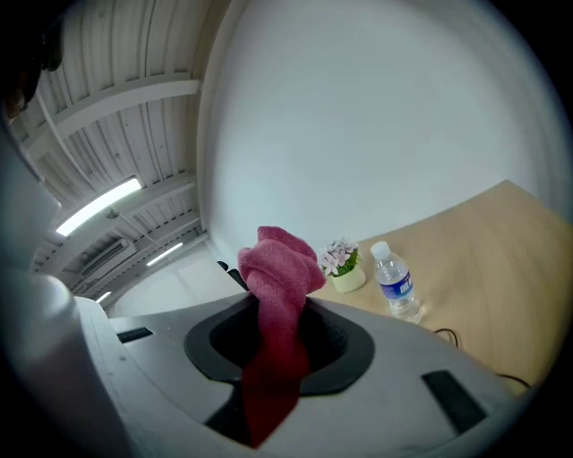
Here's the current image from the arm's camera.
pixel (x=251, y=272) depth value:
9 cm
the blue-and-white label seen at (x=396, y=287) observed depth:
19 cm
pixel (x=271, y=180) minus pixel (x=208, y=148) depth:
-50 cm
